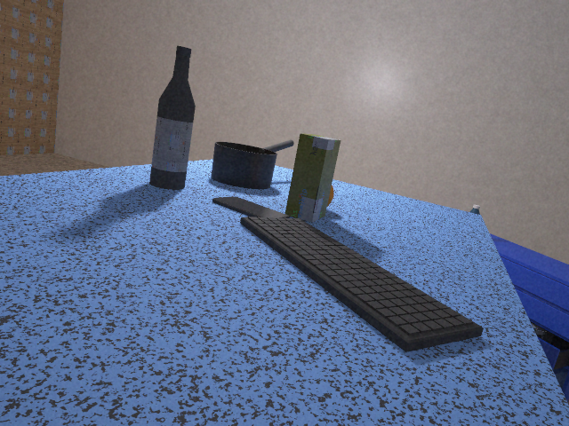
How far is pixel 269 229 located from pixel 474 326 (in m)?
0.362

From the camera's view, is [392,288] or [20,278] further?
[392,288]

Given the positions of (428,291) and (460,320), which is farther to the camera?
(428,291)

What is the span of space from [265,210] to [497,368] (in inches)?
21.85

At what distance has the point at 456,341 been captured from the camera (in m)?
0.482

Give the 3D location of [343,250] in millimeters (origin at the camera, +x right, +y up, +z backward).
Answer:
(96, -61, -694)

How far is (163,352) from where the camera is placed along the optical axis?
0.376m

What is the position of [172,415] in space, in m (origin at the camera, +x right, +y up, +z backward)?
(-0.077, -0.142, -0.306)

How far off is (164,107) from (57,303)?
1.919 feet

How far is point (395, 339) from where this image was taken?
454mm

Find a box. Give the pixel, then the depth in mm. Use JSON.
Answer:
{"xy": [312, 177], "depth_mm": 888}

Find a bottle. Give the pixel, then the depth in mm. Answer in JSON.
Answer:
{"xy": [173, 128], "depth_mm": 930}

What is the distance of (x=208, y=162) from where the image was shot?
1426 millimetres

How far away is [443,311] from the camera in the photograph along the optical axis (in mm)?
520

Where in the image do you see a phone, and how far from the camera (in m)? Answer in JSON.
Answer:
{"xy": [248, 208], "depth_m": 0.894}

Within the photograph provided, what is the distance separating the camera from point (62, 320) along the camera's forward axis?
1.310 ft

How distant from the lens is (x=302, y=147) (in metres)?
0.887

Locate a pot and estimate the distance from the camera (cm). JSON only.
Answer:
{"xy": [245, 164], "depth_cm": 111.4}

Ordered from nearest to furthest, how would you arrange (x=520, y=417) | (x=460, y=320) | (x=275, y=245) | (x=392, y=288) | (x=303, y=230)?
(x=520, y=417) → (x=460, y=320) → (x=392, y=288) → (x=275, y=245) → (x=303, y=230)

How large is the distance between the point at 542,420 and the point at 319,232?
46.9 centimetres

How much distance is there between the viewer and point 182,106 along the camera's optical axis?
3.029 feet
